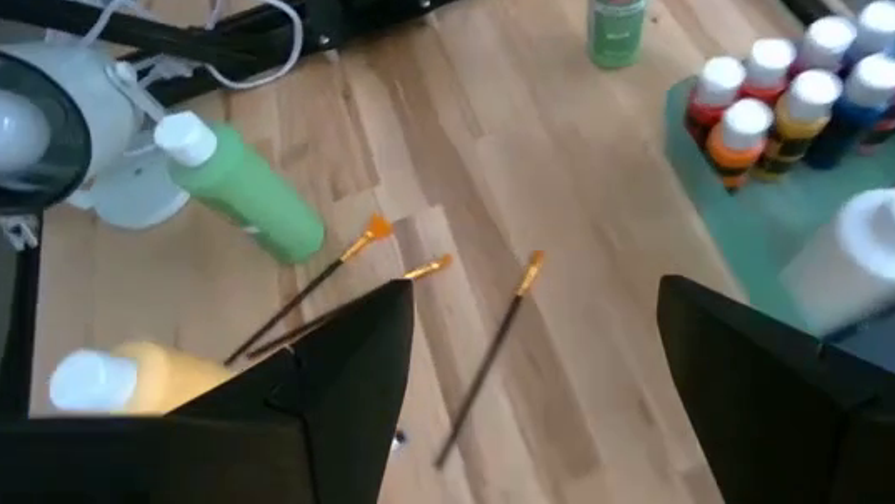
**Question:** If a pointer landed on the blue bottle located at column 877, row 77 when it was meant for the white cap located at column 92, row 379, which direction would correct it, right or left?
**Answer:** Left

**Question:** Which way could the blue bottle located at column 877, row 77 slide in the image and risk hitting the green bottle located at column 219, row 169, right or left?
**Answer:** Left

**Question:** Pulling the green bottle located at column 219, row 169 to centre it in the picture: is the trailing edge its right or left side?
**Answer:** Left

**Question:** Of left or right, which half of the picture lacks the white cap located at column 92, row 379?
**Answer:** Right

